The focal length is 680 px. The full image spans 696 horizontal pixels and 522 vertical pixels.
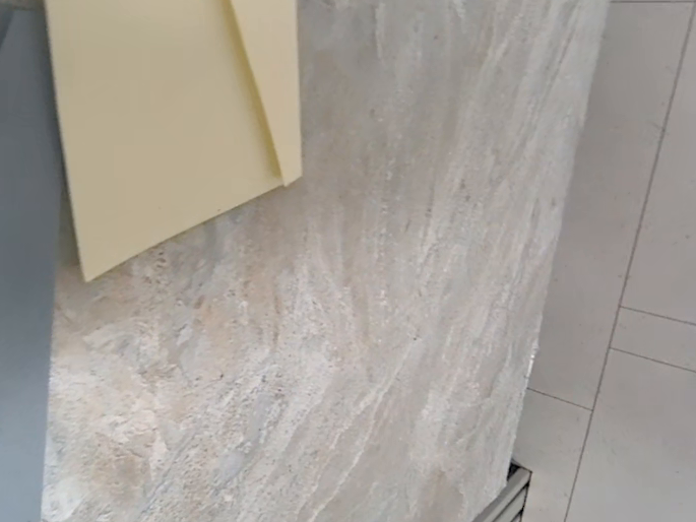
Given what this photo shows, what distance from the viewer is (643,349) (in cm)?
67.2

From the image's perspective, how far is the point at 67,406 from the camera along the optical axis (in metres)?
0.200

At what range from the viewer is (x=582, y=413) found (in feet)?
2.315

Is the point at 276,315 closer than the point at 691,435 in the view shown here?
Yes

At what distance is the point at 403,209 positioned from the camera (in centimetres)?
37.0

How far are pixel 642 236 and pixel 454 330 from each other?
0.265 m

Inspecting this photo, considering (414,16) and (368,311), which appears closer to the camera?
(414,16)

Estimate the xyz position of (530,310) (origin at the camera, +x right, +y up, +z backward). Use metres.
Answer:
(0.146, -0.043, -0.612)

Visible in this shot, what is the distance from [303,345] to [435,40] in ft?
0.515

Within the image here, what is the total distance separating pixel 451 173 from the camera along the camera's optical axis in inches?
16.22

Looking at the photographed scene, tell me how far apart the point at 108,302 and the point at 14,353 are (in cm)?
3.6

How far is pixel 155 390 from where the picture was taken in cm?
23.4

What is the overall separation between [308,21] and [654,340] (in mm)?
512

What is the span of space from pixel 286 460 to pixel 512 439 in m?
0.398

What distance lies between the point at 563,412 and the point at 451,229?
14.05 inches

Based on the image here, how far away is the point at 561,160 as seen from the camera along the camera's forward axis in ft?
1.914

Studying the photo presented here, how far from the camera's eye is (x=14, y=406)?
0.180 metres

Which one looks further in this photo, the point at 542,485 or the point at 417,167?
the point at 542,485

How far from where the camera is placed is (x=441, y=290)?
1.439ft

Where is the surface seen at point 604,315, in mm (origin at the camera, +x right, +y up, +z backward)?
(226, -51, -685)

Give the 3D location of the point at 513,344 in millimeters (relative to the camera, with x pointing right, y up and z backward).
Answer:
(129, -68, -595)

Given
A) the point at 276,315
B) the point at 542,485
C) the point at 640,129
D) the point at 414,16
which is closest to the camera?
the point at 276,315

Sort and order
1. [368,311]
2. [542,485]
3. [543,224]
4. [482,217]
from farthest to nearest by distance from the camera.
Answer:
[542,485] > [543,224] > [482,217] > [368,311]
